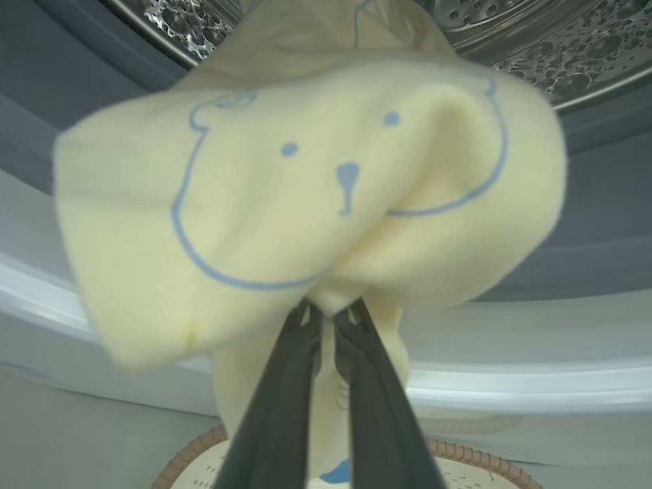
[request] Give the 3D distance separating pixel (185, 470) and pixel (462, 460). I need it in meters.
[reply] Pixel (462, 460) lies at a distance from pixel (185, 470) of about 0.200 meters.
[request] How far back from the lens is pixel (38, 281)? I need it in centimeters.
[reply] Measured from the camera, pixel (38, 281) is 14.1 centimeters away.
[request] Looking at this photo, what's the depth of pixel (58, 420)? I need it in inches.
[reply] The depth of pixel (58, 420) is 13.8 inches.
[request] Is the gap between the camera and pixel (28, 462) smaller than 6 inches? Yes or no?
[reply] No.
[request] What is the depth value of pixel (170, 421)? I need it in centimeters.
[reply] The distance between the lens and pixel (170, 421) is 36.3 centimeters.
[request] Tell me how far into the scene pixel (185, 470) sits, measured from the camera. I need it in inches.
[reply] The estimated depth of pixel (185, 470) from the camera is 9.1 inches.
